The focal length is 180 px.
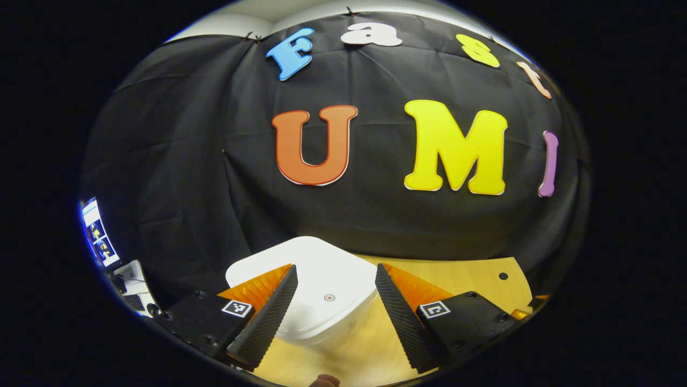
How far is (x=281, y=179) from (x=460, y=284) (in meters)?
0.750

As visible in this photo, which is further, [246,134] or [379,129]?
[246,134]

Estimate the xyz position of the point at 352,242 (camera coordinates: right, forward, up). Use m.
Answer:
(0.038, 0.582, -0.173)

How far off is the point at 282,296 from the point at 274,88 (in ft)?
2.302

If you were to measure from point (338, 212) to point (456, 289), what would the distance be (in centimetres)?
50.4

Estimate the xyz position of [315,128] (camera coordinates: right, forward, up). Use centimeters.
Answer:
(-8.0, 48.5, 24.3)

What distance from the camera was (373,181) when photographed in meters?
0.480

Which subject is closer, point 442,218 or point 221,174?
point 442,218

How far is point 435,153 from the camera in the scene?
1.329 ft

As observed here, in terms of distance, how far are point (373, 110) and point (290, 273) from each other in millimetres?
484

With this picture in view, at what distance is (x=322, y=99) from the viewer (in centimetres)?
45.6

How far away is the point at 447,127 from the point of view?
1.221 feet

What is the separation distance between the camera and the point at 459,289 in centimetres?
39.0

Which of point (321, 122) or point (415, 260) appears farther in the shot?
point (415, 260)

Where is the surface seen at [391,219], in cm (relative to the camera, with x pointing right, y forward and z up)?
(15.1, 49.8, -7.2)

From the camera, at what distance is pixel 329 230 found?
57.6 cm

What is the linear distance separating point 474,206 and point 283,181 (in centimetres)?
62.6

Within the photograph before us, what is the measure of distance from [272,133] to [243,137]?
15.4 cm

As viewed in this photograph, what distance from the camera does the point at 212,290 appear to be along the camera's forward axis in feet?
1.882

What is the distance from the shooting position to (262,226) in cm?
66.2

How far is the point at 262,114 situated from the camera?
520mm
